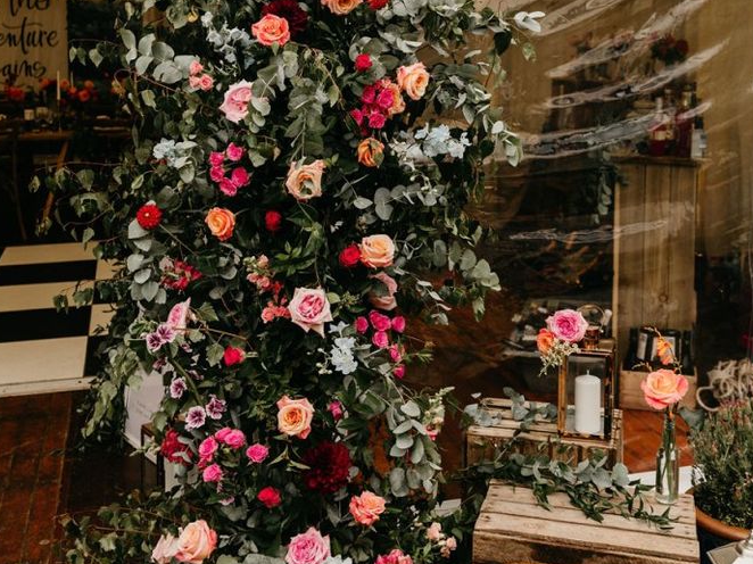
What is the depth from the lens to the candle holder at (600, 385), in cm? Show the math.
Edge pixels: (585, 346), (585, 440)
True size across the view: about 26.1 cm
Size in pixels = 440 - 346 = 94 px
Focal length: about 950 px
Depth = focal length * true size / size in pixels = 950 * 26.1 / 94 = 263.8 cm
